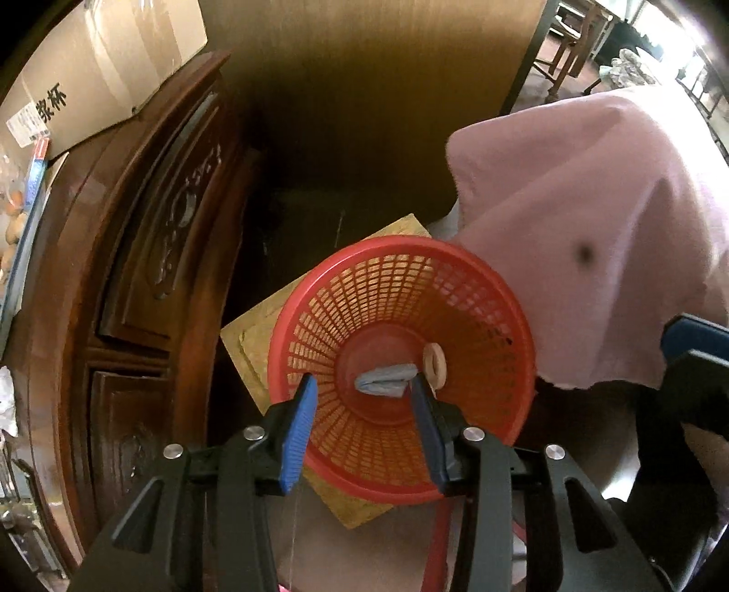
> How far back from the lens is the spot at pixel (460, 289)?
around 24.9 centimeters
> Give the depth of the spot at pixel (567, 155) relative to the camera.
around 12.0 centimeters
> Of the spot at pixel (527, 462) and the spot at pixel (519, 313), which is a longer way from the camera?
the spot at pixel (519, 313)
